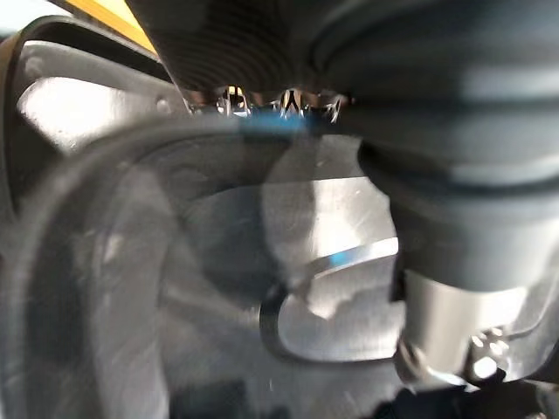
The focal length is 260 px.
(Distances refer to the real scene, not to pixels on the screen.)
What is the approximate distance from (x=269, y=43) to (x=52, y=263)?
6.46 inches

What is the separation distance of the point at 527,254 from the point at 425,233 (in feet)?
0.10

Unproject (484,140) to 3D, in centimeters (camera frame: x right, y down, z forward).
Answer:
(4.5, -1.8, 6.1)

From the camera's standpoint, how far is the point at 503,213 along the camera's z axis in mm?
74

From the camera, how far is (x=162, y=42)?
0.213 feet

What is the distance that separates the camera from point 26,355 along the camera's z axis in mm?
120

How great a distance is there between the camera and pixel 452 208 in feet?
0.25

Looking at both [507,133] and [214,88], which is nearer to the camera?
[507,133]

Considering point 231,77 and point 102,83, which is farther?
point 102,83

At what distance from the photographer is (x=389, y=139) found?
66 millimetres

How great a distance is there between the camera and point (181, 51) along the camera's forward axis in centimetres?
6.7

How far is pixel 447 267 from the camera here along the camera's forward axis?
10.1cm

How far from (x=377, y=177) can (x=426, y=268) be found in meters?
0.05

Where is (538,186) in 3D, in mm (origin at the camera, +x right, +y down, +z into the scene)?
(64, -8, 68)

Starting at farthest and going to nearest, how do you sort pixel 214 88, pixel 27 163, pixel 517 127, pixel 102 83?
pixel 102 83, pixel 27 163, pixel 214 88, pixel 517 127

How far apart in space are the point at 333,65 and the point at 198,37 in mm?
32

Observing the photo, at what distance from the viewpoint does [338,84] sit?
0.221 feet

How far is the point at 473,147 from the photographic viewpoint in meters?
0.06

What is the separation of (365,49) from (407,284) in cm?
10.3

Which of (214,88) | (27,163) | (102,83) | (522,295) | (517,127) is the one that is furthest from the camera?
(102,83)

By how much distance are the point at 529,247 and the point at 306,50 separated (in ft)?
0.30

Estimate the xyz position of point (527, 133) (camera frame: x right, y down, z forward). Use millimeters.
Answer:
(54, -19, 60)

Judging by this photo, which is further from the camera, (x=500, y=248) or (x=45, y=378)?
(x=45, y=378)
